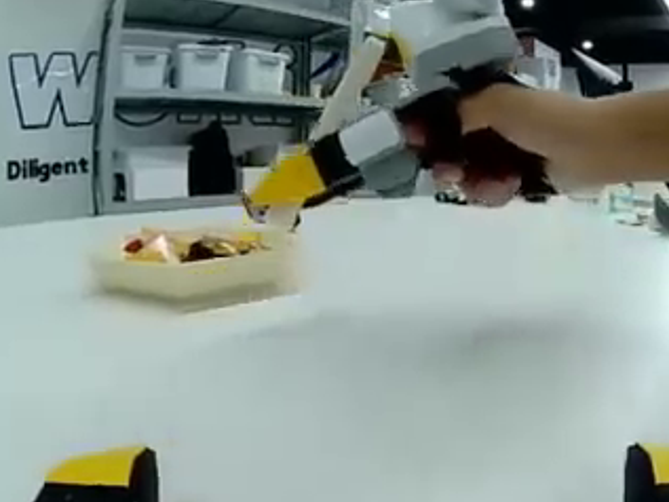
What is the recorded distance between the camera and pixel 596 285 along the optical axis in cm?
40.1

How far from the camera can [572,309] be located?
0.330 meters

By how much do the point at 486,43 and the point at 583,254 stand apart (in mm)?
459

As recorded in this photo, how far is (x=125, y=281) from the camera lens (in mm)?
359

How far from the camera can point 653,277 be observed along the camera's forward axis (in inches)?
16.84

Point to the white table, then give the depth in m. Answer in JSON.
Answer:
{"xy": [404, 387], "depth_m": 0.218}

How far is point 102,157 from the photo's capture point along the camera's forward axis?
1925mm

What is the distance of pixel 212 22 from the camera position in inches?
89.42

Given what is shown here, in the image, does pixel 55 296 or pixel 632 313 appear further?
pixel 55 296

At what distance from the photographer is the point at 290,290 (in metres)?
0.401

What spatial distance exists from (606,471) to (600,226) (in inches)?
35.46

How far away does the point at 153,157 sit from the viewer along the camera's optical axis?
2041 mm

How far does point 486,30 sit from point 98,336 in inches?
12.53

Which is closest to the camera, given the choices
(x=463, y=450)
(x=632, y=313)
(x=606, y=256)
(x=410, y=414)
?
(x=463, y=450)

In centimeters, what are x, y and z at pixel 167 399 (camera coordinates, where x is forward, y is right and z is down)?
(20.1, -8.4, 7.2)

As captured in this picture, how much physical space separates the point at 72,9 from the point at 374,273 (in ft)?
8.313

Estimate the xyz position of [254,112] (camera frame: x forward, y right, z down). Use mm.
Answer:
(2476, -477, -795)

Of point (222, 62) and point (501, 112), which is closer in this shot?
point (501, 112)
